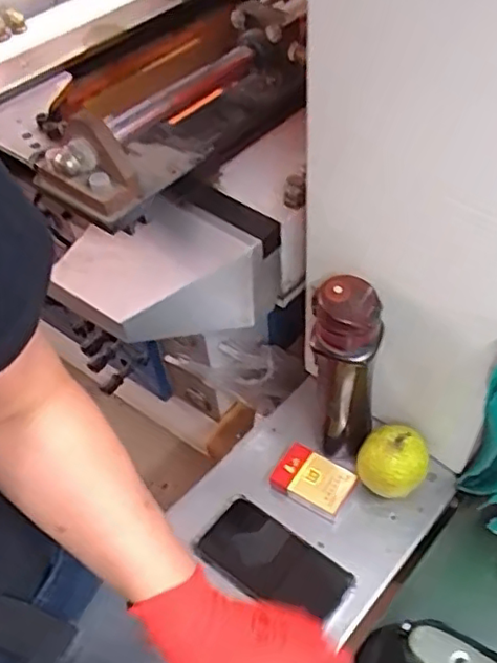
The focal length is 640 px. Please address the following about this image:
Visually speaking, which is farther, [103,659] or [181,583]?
[103,659]

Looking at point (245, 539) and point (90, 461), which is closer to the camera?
point (90, 461)

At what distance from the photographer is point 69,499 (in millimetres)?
430

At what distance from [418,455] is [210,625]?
12.51 inches

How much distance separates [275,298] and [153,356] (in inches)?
19.74

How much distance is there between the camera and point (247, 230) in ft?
2.305

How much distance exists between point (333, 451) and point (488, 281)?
30.7 centimetres

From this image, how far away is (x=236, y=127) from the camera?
0.807 meters

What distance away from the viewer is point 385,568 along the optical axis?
2.222 ft

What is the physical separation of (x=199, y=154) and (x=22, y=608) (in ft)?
1.550

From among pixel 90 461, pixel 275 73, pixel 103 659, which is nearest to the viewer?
pixel 90 461

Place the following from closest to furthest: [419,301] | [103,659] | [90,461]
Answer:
[90,461], [419,301], [103,659]

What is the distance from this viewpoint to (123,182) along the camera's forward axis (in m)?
0.654

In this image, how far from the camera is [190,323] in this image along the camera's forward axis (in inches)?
29.31

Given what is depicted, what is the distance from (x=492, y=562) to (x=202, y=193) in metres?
0.545

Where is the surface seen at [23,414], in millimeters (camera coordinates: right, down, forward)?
(-133, 52, 411)

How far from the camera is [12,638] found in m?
0.449

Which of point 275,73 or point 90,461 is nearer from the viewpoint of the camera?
point 90,461

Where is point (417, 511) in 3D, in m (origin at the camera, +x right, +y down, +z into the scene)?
(0.197, 0.209, 0.704)

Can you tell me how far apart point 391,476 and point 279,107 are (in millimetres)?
456

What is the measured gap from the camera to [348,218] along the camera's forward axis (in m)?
0.579

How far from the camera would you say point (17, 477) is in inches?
16.93

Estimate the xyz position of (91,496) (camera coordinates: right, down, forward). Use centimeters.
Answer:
(-9.9, 10.9, 43.1)
